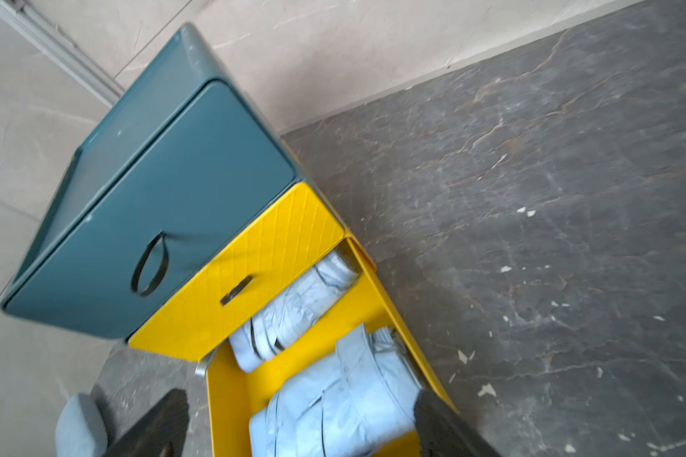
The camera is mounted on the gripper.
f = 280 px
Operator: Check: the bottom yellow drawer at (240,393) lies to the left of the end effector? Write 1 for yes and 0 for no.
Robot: 1
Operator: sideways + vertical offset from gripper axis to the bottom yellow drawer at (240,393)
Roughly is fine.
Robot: left 0.07 m, down 0.17 m
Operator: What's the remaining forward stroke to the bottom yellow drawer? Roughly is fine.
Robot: 0.13 m
